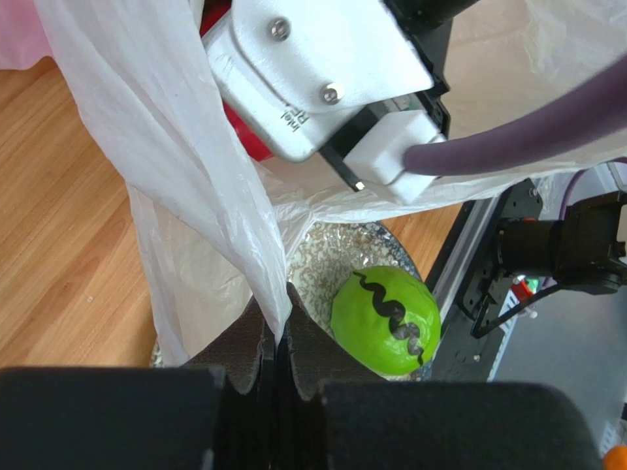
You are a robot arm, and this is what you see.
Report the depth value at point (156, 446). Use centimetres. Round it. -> I'd estimate 3 centimetres.
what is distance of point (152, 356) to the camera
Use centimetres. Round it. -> Estimated at 26 centimetres.
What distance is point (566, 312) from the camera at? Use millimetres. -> 621 millimetres.
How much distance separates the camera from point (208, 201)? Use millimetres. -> It's about 106 millimetres away.
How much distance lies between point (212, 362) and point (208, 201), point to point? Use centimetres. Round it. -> 4 centimetres
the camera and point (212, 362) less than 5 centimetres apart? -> No.
